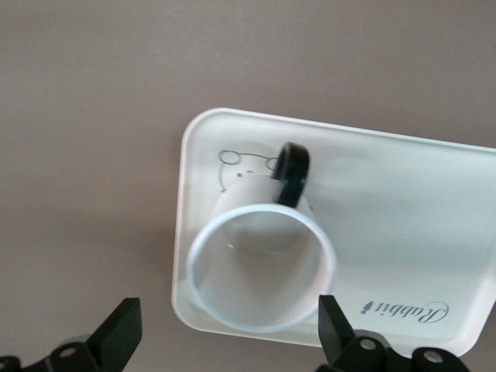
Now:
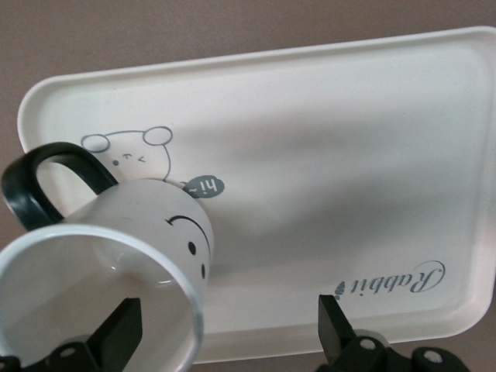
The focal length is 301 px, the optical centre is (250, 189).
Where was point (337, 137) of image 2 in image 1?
[402, 197]
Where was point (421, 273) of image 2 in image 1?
[430, 309]
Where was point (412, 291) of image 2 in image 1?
[420, 320]
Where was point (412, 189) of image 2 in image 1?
[442, 247]
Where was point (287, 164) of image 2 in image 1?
[360, 207]
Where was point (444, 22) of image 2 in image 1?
out of view
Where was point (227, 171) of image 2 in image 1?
[317, 201]
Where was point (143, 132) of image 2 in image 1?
[268, 159]
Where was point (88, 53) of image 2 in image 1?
[248, 95]
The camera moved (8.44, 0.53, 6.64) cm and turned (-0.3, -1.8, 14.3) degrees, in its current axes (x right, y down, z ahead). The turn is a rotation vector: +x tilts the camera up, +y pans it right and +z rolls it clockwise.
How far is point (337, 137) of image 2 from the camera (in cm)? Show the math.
Same point in image 1: (402, 197)
Lens distortion: small
Without the rotation = (402, 197) rotated by (0.3, 1.8, -14.3) degrees = (411, 156)
Disparity in x = 411 - 337 = 74 px
Pixels from centre = 411 - 250 = 161 px
Depth = (focal length * move right - pixels from centre * move ahead) / disparity = (301 * 8.44 - 161 * 6.64) / 74 = (2540.44 - 1069.04) / 74 = 1471.4 / 74 = 19.9 cm
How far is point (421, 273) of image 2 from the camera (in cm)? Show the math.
Same point in image 1: (430, 309)
Lens distortion: small
Without the rotation = (430, 309) rotated by (0.3, 1.8, -14.3) degrees = (467, 259)
Disparity in x = 467 - 421 = 46 px
Pixels from centre = 467 - 250 = 217 px
Depth = (focal length * move right - pixels from centre * move ahead) / disparity = (301 * 8.44 - 217 * 6.64) / 46 = (2540.44 - 1440.88) / 46 = 1099.56 / 46 = 23.9 cm
